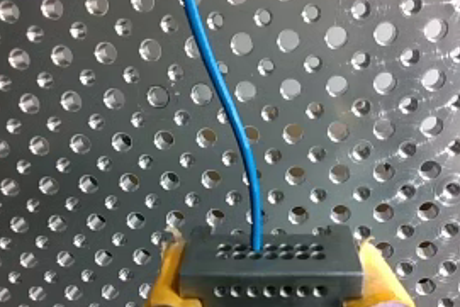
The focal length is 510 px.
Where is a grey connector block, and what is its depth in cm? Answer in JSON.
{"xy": [292, 279], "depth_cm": 11.3}
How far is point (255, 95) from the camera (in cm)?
22.6
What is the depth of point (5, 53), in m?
0.228
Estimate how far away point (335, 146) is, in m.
0.231
